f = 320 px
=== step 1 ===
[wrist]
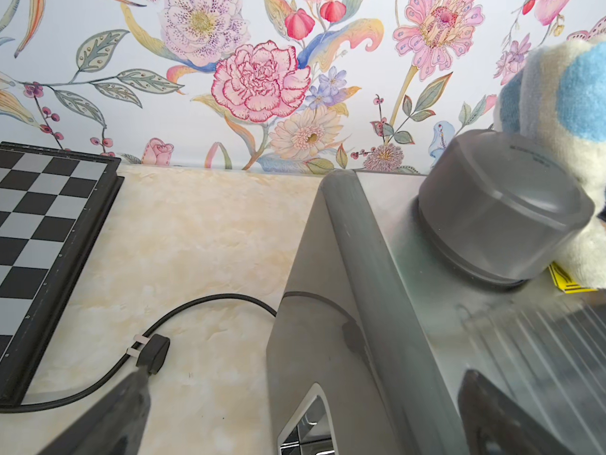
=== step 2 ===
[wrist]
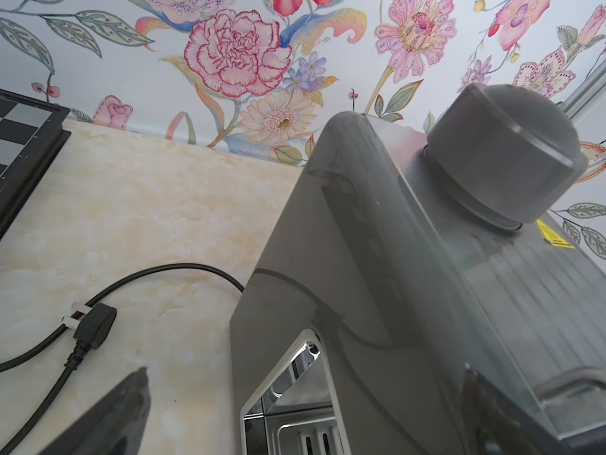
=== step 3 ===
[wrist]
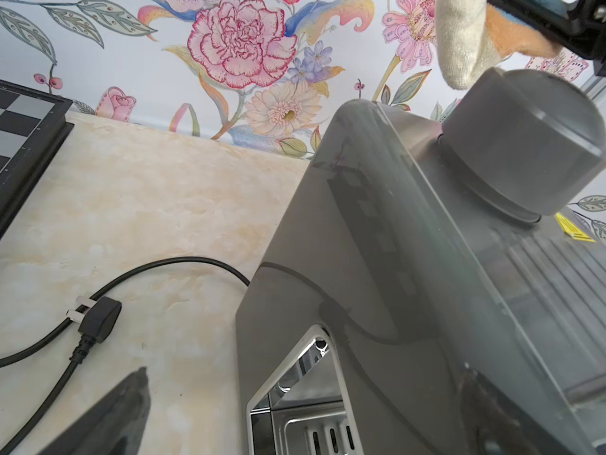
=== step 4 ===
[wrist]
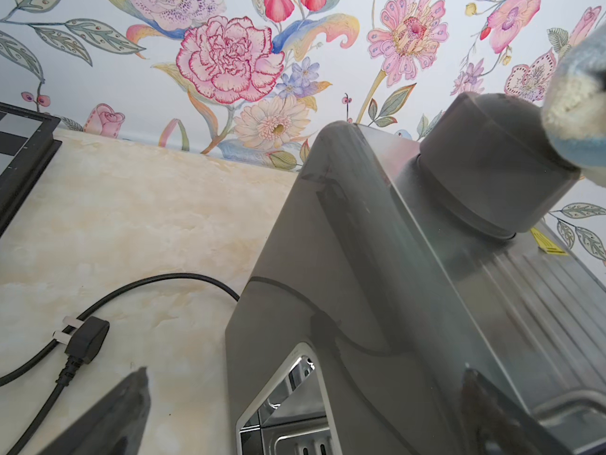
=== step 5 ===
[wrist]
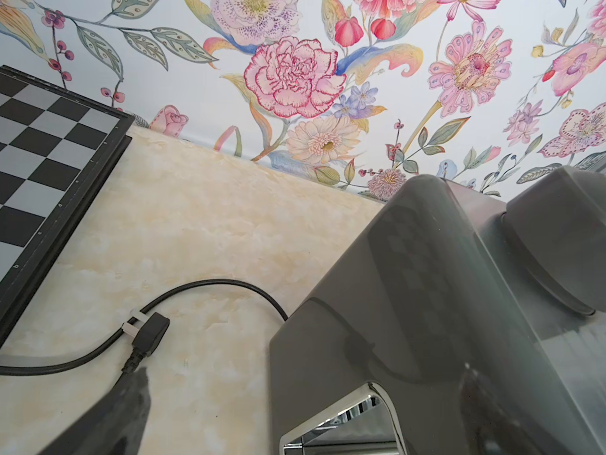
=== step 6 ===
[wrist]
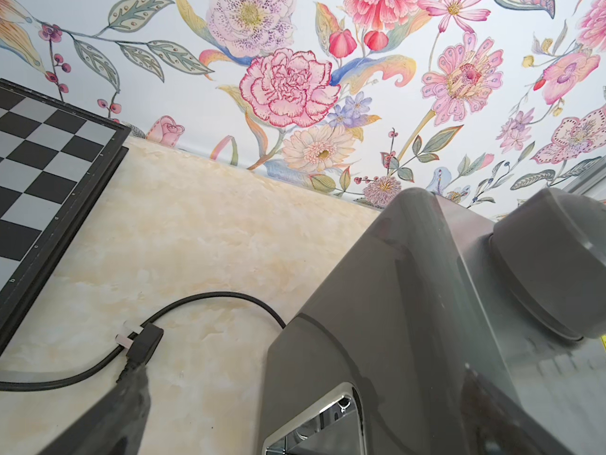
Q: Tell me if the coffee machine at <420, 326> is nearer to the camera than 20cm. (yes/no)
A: yes
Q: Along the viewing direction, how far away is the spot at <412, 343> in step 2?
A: 11.3cm
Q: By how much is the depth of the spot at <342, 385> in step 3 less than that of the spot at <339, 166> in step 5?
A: 48.7cm
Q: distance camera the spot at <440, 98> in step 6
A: 55.2cm
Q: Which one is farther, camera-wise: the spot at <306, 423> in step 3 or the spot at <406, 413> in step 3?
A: the spot at <306, 423> in step 3
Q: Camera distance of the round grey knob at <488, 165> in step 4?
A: 14.5cm
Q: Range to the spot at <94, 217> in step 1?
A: 41.4cm
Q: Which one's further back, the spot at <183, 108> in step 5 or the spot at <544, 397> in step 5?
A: the spot at <183, 108> in step 5
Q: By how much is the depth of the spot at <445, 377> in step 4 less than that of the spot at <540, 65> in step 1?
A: 5.4cm
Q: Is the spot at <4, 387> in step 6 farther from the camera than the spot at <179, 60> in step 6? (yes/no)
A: no
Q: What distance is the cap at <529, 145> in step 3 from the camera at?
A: 13.5cm
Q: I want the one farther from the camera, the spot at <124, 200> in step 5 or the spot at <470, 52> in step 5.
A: the spot at <470, 52> in step 5
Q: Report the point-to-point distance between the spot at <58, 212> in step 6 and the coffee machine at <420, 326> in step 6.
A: 36.2cm
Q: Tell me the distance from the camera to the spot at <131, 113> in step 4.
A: 49.5cm
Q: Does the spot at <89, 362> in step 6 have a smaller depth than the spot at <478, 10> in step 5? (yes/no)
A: yes
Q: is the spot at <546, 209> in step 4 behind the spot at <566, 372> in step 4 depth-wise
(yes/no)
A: yes
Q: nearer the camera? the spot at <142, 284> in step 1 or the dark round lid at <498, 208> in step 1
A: the dark round lid at <498, 208> in step 1
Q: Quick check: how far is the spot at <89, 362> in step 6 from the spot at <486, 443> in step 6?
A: 32.9cm
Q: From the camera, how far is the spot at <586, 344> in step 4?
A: 13.4cm
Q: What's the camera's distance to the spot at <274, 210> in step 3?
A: 49.7cm
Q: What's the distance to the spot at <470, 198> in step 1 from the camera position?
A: 14.8cm
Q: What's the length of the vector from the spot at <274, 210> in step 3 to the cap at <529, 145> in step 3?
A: 39.0cm
